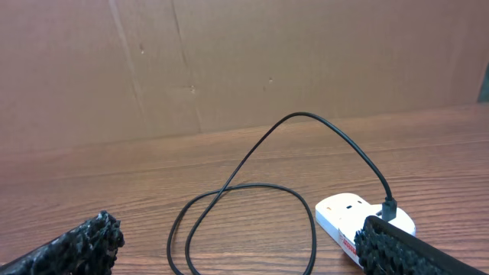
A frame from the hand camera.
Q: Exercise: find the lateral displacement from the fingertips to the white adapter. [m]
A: right: 0.12
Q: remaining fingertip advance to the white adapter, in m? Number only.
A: 0.17
